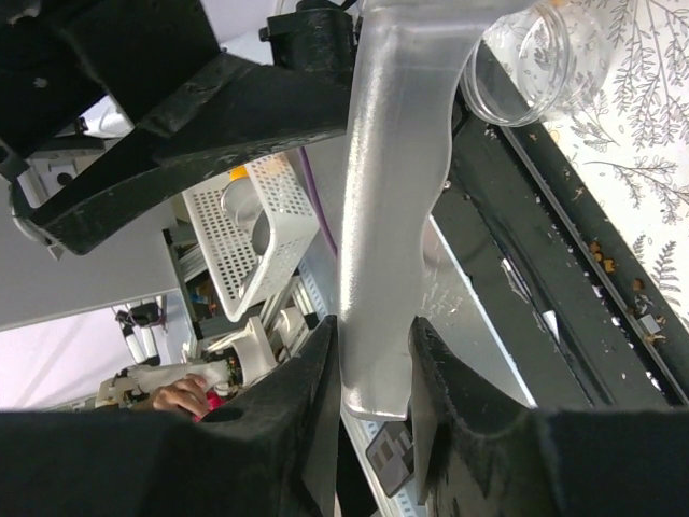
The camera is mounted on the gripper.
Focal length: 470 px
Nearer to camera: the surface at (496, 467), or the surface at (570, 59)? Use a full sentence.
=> Checking the surface at (496, 467) against the surface at (570, 59), the one with less depth is the surface at (496, 467).
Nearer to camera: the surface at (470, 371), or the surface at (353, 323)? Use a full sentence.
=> Checking the surface at (470, 371) against the surface at (353, 323), the one with less depth is the surface at (470, 371).
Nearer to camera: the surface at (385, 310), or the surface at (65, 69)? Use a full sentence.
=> Checking the surface at (385, 310) against the surface at (65, 69), the one with less depth is the surface at (385, 310).
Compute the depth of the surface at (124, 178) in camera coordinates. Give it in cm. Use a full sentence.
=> Seen from the camera, the surface at (124, 178) lies at a depth of 16.5 cm.
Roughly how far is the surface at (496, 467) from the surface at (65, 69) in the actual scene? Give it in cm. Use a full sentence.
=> The surface at (496, 467) and the surface at (65, 69) sit about 18.7 cm from each other.
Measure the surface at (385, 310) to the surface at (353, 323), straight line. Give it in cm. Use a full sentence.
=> Between the surface at (385, 310) and the surface at (353, 323), the distance is 0.9 cm.
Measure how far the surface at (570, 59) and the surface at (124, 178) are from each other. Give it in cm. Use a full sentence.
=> In the real scene, the surface at (570, 59) and the surface at (124, 178) are separated by 31.3 cm, point to point.
